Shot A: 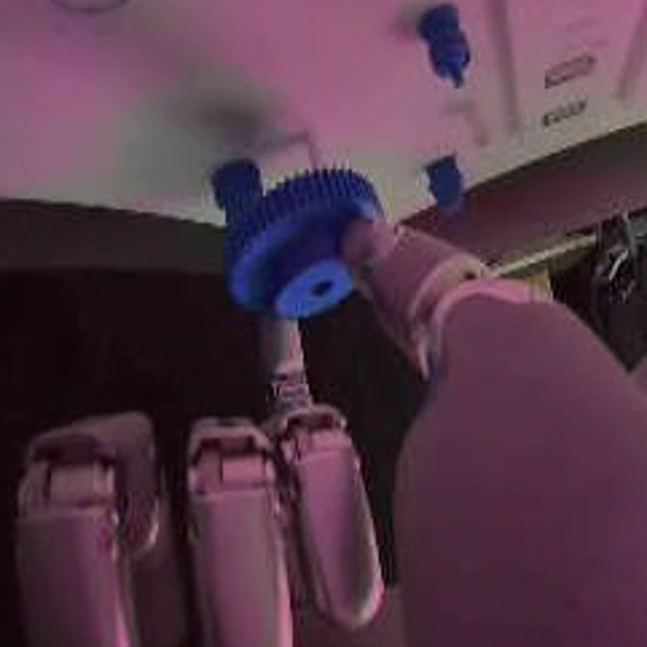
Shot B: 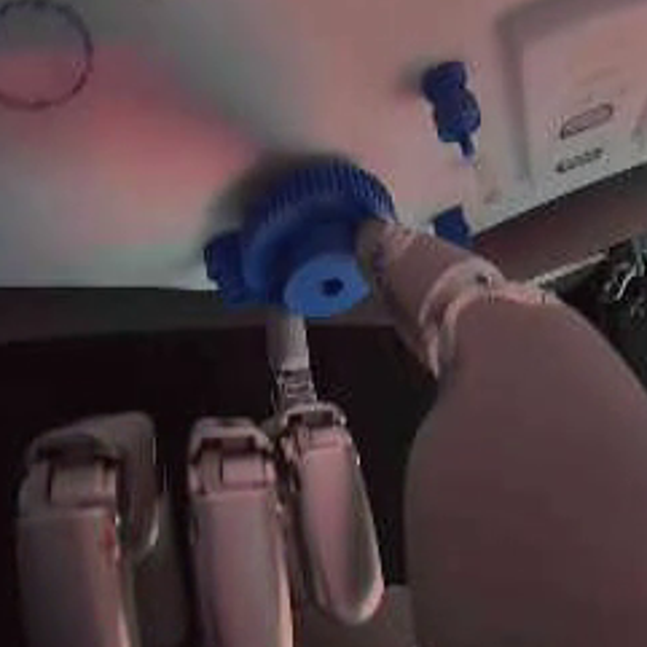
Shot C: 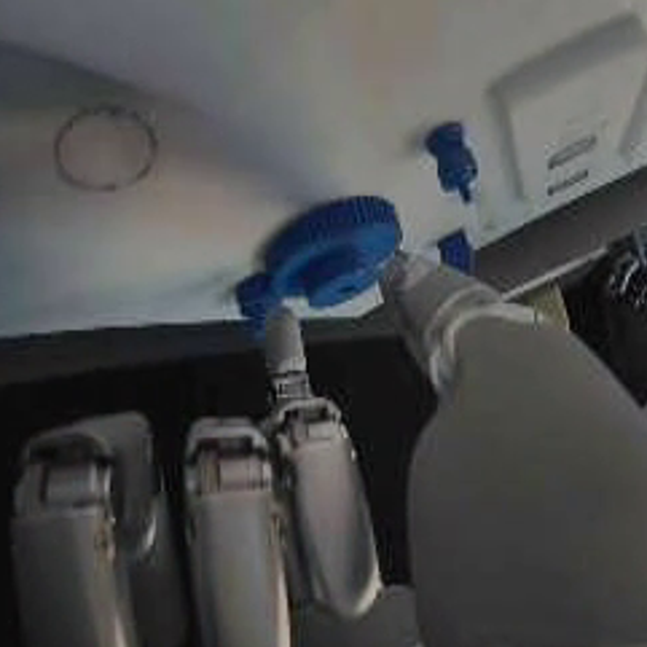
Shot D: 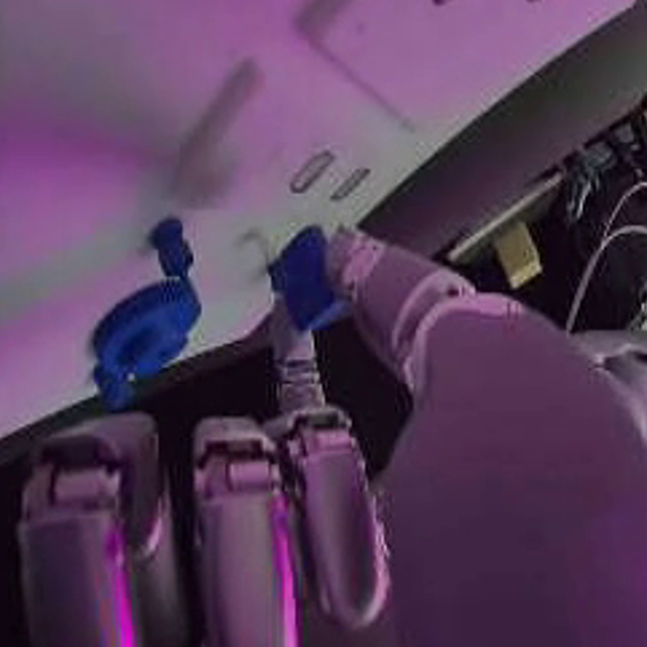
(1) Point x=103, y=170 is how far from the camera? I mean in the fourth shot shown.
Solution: 9.8 cm.
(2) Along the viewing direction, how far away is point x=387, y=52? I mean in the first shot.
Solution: 11.8 cm.
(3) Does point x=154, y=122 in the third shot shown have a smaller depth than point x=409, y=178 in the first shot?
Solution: Yep.
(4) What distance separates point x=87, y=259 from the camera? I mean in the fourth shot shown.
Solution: 12.4 cm.
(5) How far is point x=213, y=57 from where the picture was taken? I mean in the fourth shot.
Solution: 9.0 cm.
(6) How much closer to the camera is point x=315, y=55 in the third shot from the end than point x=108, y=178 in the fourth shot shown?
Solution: 2.0 cm.
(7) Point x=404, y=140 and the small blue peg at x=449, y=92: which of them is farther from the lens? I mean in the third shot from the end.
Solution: Point x=404, y=140.
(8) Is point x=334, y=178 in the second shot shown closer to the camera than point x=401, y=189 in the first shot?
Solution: Yep.
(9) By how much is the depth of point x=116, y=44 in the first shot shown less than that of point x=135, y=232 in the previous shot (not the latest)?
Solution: 2.2 cm.
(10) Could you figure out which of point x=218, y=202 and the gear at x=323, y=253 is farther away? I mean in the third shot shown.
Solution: The gear at x=323, y=253.
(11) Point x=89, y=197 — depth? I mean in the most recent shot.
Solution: 10.2 cm.
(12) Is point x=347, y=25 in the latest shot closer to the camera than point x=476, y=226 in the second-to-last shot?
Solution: Yep.
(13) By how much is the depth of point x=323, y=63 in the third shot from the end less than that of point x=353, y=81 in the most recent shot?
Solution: 4.5 cm.
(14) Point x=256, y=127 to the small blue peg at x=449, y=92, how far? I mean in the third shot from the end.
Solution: 5.5 cm.
